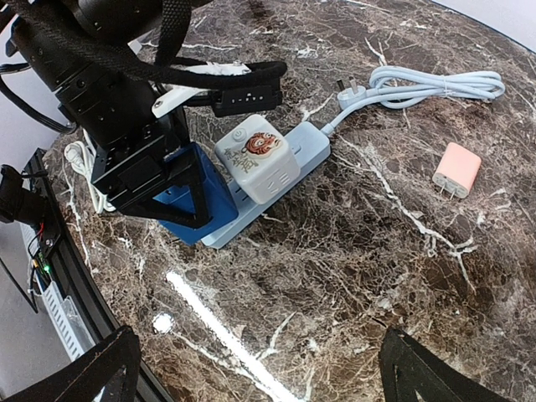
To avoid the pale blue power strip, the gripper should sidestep left.
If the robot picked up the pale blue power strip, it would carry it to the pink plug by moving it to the right in the frame.
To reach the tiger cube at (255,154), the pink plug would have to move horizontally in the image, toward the left.
